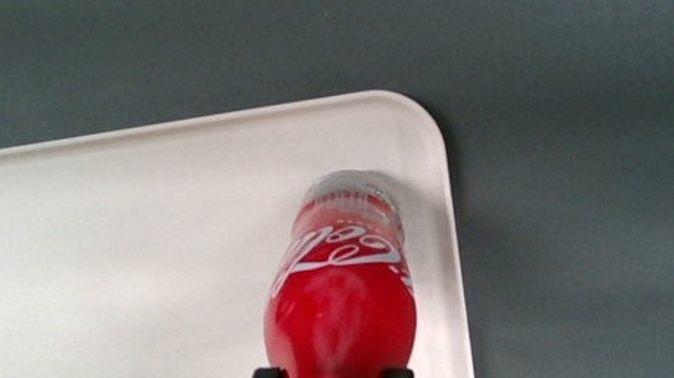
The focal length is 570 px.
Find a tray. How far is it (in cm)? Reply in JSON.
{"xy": [77, 282], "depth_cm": 31.3}
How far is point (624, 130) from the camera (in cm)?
28.2
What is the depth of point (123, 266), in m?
0.309
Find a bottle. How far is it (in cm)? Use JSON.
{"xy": [340, 309], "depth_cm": 15.6}
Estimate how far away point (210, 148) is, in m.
0.297
